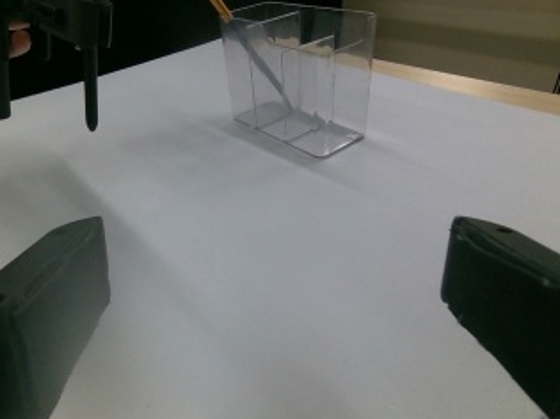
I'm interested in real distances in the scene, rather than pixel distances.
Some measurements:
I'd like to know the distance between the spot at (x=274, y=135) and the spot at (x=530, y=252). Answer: 29.2 cm.
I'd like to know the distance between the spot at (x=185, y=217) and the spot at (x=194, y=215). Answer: 0.6 cm.
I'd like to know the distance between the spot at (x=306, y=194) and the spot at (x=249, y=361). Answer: 13.6 cm.
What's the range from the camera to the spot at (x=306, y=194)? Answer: 28.3 cm.
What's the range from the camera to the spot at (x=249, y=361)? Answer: 18.0 cm.
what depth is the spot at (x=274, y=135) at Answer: 35.1 cm.
